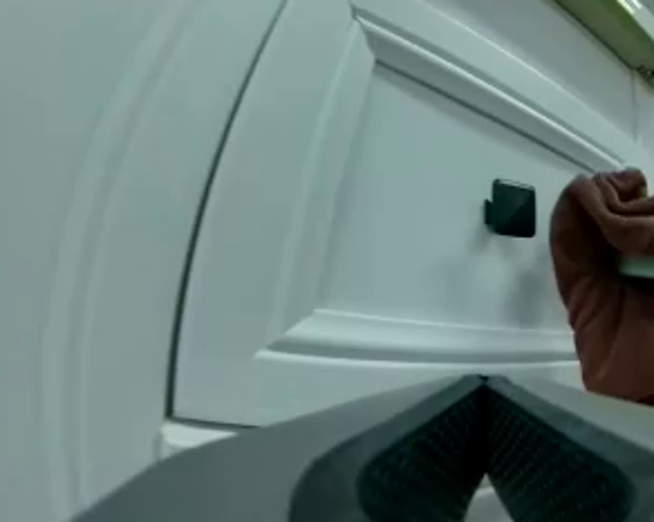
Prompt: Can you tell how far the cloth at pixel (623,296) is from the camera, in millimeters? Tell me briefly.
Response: The camera is separated from the cloth at pixel (623,296) by 123 millimeters.

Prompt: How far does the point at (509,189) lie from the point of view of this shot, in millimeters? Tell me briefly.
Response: In this image, the depth of the point at (509,189) is roughly 155 millimeters.

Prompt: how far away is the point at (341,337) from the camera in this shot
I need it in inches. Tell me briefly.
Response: In this image, the depth of the point at (341,337) is roughly 6.0 inches.

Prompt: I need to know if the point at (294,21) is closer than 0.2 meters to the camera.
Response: yep

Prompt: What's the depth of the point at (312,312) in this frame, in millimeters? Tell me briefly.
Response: From where the picture was taken, the point at (312,312) is about 153 millimeters away.

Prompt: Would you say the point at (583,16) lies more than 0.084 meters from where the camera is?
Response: yep

